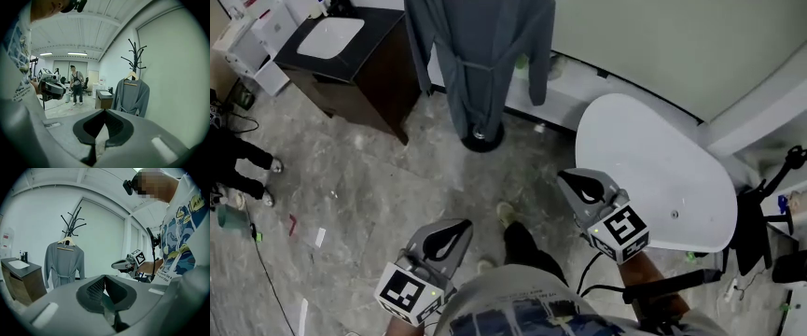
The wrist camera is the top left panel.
1. I'd like to know the distance between the point at <79, 69> and the person @ <76, 84>. Answer in centimetres.
Approx. 284 centimeters.
2. Which has the larger depth value, the point at <94, 67> or the person @ <76, 84>?
The point at <94, 67>.
3. Looking at this photo, what's the depth of the point at <79, 69> (centimetres)?
Approx. 403 centimeters.
4. Estimate the camera's range to the point at <90, 42>. Answer in centimetres.
Approx. 195 centimeters.
